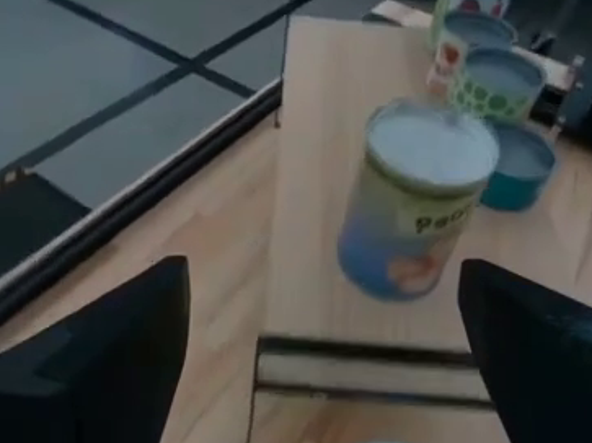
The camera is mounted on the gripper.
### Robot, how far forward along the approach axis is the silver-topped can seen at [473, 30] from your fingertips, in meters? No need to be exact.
0.37 meters

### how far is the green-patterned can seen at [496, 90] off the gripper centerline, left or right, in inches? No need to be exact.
6 inches to the right

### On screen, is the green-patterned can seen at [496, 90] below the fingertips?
no

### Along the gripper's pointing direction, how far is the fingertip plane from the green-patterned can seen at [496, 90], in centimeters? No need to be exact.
29 centimeters

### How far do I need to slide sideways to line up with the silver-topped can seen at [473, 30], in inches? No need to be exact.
6 inches to the right

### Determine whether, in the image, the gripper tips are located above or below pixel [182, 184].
below

